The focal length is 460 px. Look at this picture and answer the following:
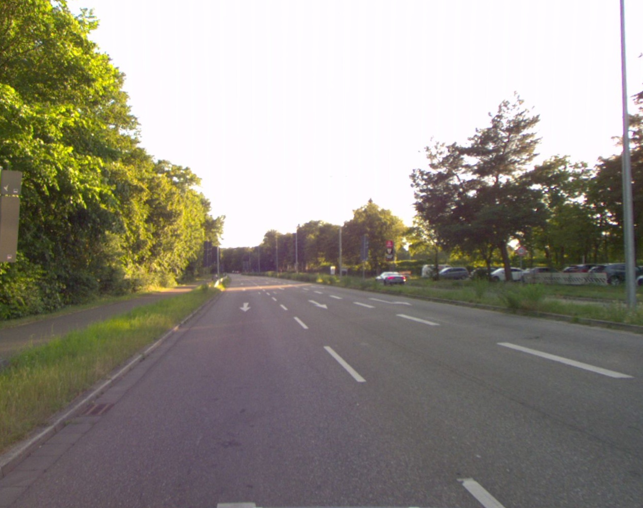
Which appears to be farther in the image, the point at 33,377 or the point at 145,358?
the point at 145,358

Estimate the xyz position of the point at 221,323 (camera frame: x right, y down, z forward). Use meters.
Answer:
(-3.35, 2.28, 14.66)

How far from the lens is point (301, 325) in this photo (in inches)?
545

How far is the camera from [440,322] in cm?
1396

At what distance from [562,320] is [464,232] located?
25390 millimetres

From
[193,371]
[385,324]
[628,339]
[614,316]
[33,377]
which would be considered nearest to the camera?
[33,377]

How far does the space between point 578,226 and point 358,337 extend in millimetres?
50726

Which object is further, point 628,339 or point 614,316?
point 614,316

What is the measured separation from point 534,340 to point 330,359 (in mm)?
4626

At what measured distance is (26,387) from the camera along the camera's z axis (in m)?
5.19

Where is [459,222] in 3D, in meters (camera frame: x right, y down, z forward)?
(12.10, -2.79, 44.52)

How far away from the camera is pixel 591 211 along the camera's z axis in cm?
5222

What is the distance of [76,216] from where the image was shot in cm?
1611

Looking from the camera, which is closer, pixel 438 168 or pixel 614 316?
pixel 614 316

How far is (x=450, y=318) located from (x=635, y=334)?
4.85 meters

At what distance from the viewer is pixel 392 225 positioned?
3145 inches

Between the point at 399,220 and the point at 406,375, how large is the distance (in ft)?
248

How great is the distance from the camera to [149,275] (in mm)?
35501

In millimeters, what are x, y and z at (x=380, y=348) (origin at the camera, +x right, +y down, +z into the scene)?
(1135, 1953, 9646)

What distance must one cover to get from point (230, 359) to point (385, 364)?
2932 millimetres

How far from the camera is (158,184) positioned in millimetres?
35012

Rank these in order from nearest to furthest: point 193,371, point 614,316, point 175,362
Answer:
point 193,371, point 175,362, point 614,316

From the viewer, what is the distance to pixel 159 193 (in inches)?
1386
